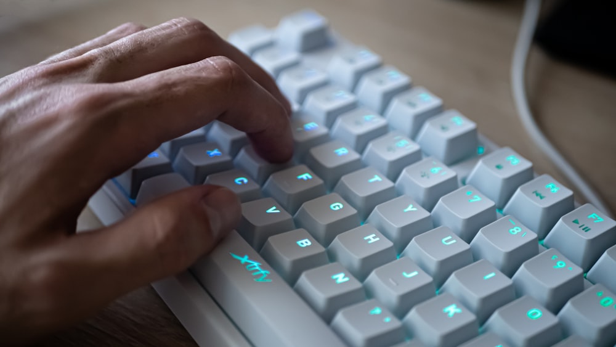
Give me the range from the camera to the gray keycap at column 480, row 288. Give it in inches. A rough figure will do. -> 11 inches.
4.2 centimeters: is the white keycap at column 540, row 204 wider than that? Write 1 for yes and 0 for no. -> 0
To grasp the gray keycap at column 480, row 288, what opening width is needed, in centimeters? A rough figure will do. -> 2 centimeters.
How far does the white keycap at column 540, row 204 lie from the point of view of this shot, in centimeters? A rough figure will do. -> 30 centimeters.
